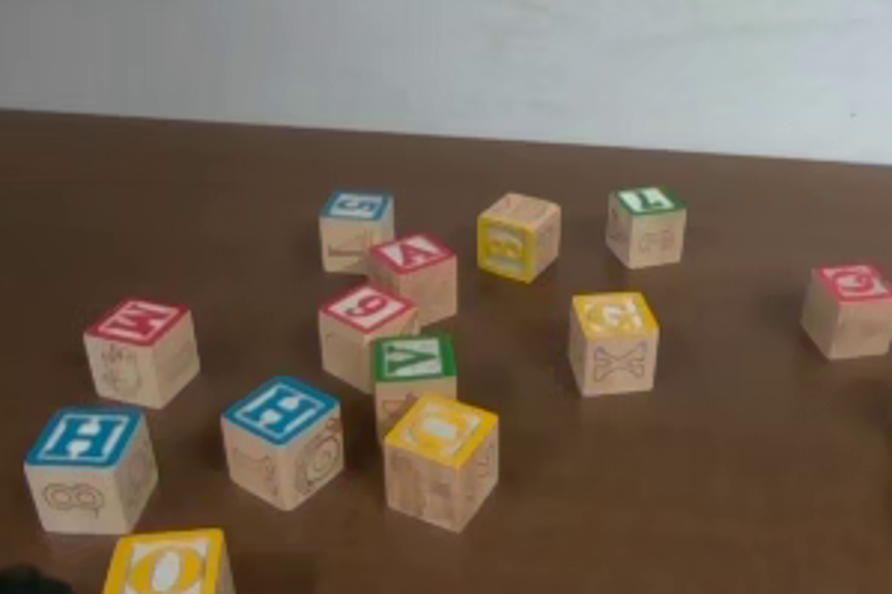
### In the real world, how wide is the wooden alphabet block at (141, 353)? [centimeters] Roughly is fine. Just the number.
4

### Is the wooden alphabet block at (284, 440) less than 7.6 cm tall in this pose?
Yes

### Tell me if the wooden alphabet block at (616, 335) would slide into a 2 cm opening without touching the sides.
No

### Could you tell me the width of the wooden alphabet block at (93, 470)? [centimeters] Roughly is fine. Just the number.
4

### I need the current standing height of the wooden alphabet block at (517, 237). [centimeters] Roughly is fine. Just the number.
3

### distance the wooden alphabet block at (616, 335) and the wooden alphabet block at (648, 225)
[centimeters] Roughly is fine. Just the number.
11

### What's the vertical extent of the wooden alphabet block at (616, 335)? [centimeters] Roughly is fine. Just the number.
3

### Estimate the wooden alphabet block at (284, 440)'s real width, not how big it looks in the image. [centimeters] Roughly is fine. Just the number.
5

